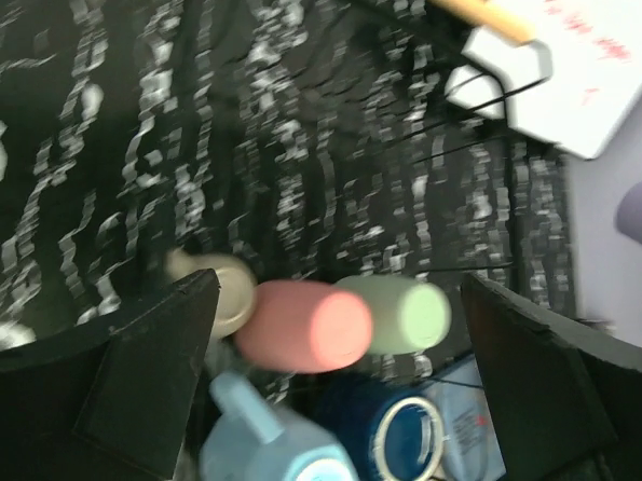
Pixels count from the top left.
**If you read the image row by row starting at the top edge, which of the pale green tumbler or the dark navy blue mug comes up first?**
The pale green tumbler.

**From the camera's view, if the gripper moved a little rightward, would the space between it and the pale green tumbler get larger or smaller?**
Smaller.

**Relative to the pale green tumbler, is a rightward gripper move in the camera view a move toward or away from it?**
Toward.

